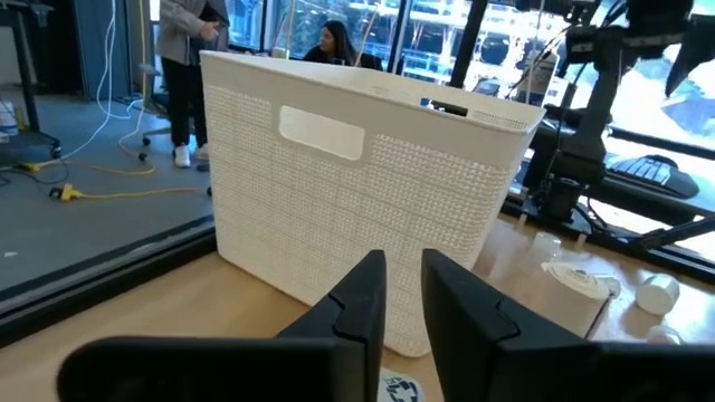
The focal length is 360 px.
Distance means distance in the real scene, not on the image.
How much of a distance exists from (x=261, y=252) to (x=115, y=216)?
219.0 centimetres

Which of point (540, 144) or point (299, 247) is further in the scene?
point (540, 144)

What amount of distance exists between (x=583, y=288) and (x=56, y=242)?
2252 mm

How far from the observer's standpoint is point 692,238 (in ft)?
2.155

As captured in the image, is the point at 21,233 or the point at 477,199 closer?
the point at 477,199

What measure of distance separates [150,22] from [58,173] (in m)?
2.138

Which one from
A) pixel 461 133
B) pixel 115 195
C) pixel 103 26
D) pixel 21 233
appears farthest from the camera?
pixel 103 26

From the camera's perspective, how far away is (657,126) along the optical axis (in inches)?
111.78

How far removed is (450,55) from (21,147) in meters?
3.349

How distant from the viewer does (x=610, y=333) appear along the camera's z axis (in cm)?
42.0

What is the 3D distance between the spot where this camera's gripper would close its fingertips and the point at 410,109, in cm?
12.9

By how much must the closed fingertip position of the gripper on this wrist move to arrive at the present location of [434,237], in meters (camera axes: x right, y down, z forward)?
(0.039, 0.003, 0.132)

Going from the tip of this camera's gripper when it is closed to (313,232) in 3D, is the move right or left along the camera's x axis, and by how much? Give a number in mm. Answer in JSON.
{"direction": "left", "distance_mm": 49}

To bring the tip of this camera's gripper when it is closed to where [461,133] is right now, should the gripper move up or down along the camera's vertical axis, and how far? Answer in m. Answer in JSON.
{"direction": "up", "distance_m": 0.059}

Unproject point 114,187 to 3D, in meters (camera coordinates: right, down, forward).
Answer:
(-1.626, -0.114, 2.367)

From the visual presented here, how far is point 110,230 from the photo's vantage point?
1959 millimetres

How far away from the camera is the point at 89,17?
3.401 metres

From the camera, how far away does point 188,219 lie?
221.6cm

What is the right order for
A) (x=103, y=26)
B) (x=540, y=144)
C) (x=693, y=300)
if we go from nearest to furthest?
(x=693, y=300) < (x=540, y=144) < (x=103, y=26)

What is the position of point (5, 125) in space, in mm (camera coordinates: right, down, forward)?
(-2419, -535, 2439)

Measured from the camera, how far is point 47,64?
11.440 ft

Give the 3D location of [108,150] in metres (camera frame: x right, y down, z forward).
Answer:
(-2.013, -0.433, 2.864)

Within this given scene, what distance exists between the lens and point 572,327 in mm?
304

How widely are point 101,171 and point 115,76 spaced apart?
1805mm

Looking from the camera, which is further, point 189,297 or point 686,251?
point 686,251

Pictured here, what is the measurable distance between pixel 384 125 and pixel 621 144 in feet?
11.545

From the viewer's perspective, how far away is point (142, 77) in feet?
12.777
